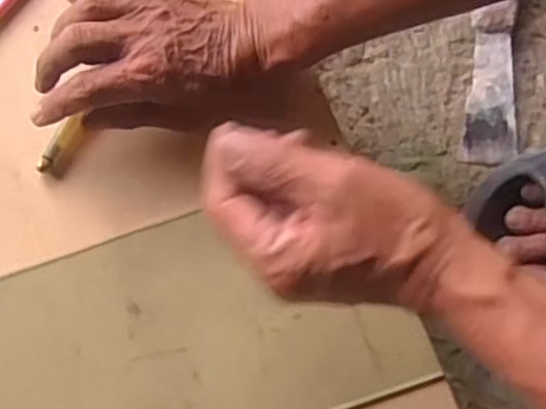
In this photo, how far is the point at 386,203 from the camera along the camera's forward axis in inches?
13.21

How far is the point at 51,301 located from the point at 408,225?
24.5 cm

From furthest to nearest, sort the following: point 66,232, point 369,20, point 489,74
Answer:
point 489,74 > point 66,232 > point 369,20

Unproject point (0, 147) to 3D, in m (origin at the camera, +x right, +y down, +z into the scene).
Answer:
(-0.184, -0.038, 0.473)

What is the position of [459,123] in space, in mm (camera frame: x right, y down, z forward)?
(135, -61, 560)

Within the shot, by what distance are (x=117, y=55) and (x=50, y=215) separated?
4.70 inches

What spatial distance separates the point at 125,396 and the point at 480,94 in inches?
13.01

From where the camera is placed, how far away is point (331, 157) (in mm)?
346

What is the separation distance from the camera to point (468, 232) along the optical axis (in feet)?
1.138

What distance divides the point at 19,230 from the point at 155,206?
92 mm

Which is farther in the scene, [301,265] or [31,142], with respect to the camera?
[31,142]

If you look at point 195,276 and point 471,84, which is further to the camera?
point 471,84

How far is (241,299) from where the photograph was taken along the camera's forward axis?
1.552ft

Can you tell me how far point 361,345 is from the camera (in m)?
0.478

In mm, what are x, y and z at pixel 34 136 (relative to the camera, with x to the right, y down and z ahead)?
(-160, -46, 474)

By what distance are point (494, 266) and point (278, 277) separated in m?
0.093

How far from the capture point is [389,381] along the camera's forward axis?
47.9cm

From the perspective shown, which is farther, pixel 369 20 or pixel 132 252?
pixel 132 252

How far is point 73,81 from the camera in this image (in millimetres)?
418

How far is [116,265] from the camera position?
0.469 m

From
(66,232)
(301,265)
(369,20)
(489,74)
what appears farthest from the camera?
(489,74)

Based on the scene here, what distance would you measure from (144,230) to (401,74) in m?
0.229

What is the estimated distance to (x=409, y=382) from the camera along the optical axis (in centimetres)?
48.0
